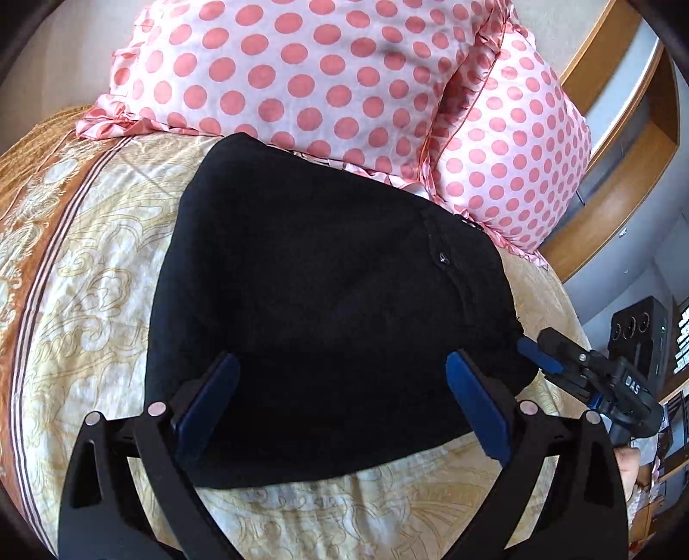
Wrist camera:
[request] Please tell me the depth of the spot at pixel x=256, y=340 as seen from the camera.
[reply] Maybe 11.6 cm.
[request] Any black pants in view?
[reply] Yes
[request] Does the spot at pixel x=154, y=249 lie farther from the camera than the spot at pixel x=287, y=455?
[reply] Yes
